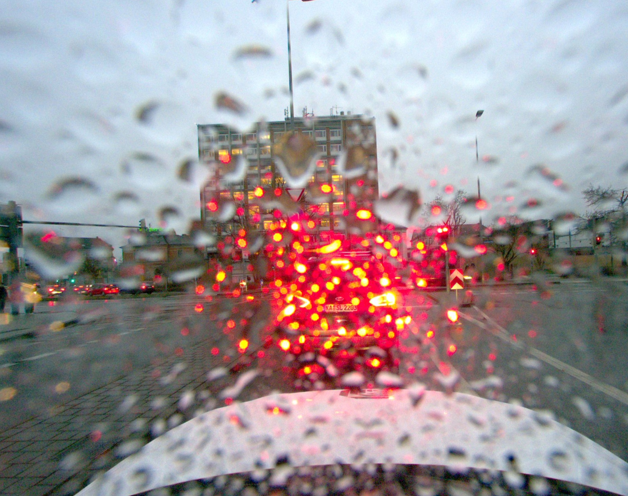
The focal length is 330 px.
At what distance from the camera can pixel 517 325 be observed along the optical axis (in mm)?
10532

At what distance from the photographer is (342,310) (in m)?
4.75

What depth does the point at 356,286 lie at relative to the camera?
4806 mm

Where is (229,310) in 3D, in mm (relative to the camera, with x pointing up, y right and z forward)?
(-5430, -7017, 29426)

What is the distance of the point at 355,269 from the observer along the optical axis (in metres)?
4.88

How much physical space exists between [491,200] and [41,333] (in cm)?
1555

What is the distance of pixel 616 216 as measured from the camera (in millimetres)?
40582

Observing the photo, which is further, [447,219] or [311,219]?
[447,219]

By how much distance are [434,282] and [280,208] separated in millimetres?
6600

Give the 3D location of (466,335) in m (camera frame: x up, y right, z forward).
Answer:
(-3.18, 5.67, 11.24)

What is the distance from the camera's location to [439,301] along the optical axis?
1183 cm

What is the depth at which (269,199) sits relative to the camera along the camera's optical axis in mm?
13064

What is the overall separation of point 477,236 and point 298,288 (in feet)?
30.1

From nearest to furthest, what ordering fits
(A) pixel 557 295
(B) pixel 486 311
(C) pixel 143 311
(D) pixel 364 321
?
(D) pixel 364 321, (B) pixel 486 311, (A) pixel 557 295, (C) pixel 143 311

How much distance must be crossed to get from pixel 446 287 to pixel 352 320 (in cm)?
843

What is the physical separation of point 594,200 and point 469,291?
44.9 m

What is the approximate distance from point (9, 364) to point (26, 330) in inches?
240

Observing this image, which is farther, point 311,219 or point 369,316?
point 311,219

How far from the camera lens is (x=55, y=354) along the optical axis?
748 cm

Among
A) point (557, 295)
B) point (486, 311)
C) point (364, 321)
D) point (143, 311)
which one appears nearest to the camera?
point (364, 321)

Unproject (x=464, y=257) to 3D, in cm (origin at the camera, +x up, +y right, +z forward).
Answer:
(-35, 575, 1166)

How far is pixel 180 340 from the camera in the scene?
25.3 feet

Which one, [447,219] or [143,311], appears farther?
[143,311]
